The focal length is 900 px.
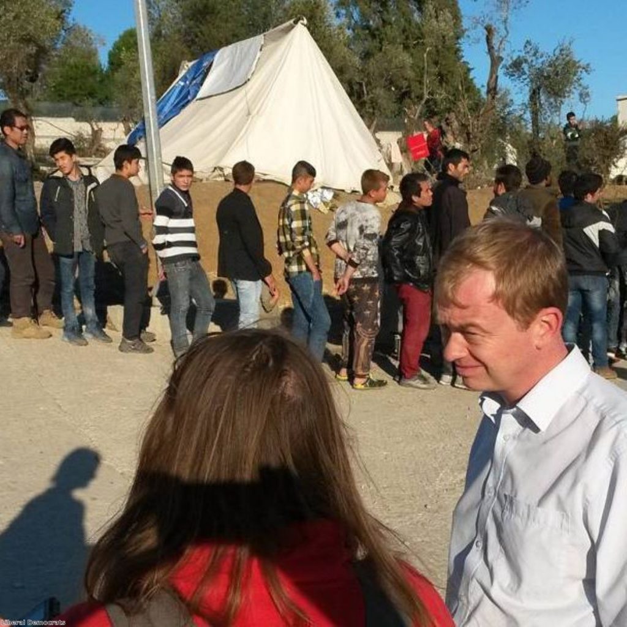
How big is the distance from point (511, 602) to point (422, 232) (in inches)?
220

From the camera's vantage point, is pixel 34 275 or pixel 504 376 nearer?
pixel 504 376

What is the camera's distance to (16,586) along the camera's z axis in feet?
12.8

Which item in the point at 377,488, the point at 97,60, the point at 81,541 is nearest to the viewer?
the point at 81,541

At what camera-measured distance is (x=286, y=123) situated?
1870cm

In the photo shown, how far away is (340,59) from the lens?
1336 inches

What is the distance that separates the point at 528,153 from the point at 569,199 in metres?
17.3

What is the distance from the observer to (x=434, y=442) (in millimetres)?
6254

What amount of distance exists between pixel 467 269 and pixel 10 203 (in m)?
6.78

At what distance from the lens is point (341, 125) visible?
19688 millimetres

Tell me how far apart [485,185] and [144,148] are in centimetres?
830

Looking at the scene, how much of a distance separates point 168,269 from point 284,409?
252 inches

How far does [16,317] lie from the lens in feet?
27.6

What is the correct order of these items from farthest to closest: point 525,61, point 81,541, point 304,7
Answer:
point 304,7, point 525,61, point 81,541

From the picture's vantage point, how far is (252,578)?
1.44 meters

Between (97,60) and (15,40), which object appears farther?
(97,60)

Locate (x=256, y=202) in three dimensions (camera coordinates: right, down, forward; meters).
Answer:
(-1.00, -1.95, 15.78)

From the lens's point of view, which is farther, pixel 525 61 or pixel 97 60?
pixel 97 60

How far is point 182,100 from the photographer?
20.4 meters

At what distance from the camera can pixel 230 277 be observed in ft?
25.1

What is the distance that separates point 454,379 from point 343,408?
137 centimetres

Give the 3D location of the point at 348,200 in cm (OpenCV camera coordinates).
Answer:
(68, -222, 1766)

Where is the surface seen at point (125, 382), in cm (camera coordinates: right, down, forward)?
(-153, 56, 730)
